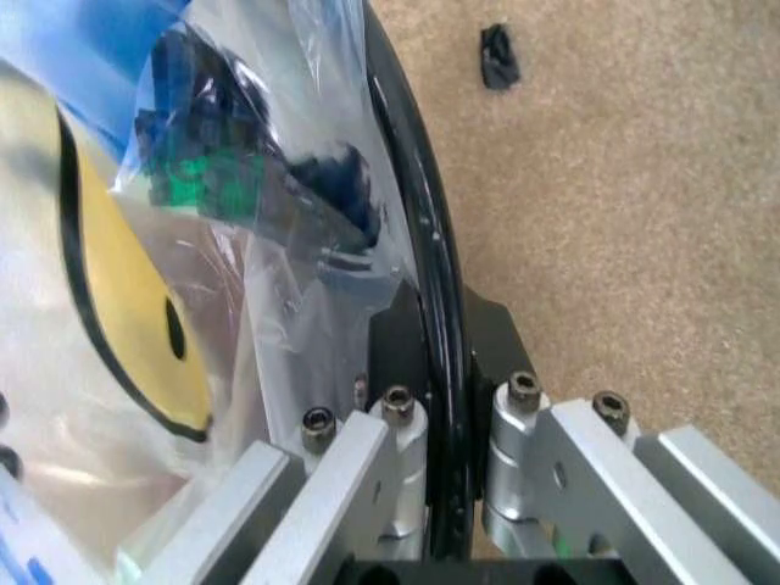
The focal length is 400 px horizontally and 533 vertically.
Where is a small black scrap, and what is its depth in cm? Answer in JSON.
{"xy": [500, 63], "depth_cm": 38.9}
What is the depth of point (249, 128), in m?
0.127
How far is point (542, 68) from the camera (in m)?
0.380
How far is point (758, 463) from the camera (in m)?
0.296
